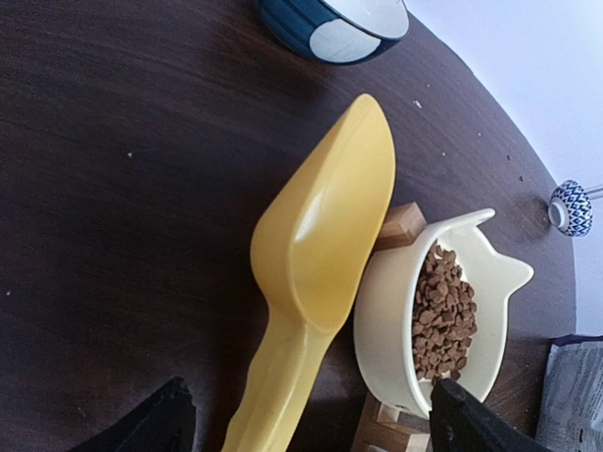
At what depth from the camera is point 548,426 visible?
0.32 metres

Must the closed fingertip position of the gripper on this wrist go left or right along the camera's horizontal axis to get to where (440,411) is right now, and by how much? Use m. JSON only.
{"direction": "right", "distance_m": 0.041}

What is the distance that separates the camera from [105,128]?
0.418ft

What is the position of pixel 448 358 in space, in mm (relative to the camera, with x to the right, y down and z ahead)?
(96, 85, 194)

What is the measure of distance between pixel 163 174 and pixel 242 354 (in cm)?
9.7

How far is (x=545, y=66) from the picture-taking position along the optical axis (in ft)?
1.24

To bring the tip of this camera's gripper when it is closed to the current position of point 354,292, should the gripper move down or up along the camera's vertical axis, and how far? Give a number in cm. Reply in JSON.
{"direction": "up", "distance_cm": 2.8}

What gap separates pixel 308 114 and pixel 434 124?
163mm

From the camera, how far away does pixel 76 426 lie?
0.10m

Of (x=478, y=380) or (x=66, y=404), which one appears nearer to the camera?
(x=66, y=404)

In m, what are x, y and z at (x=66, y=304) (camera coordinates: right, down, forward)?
(-0.104, 0.030, 0.107)

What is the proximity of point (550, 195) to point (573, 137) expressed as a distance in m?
0.14

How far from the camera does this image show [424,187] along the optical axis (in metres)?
0.26

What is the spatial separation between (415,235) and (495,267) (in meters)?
0.09

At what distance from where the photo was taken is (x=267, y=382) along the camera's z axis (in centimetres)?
11.8

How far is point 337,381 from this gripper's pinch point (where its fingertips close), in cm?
9.1

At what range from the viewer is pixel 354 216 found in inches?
5.36

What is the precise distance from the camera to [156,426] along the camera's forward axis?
6.9 centimetres

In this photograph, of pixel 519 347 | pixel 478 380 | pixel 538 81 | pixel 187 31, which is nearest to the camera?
pixel 187 31

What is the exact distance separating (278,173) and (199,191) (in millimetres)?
48

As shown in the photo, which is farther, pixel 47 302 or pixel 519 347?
pixel 519 347

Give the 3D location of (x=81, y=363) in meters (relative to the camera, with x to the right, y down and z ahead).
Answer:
(-0.099, 0.055, 0.105)

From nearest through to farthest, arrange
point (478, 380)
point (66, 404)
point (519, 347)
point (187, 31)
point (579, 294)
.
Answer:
point (66, 404) < point (187, 31) < point (478, 380) < point (519, 347) < point (579, 294)

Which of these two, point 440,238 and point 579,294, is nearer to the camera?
point 440,238

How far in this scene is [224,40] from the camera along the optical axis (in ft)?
0.57

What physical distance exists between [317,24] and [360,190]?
0.330 feet

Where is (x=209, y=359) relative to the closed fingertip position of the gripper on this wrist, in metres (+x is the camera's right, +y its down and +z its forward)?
(-0.049, 0.006, 0.046)
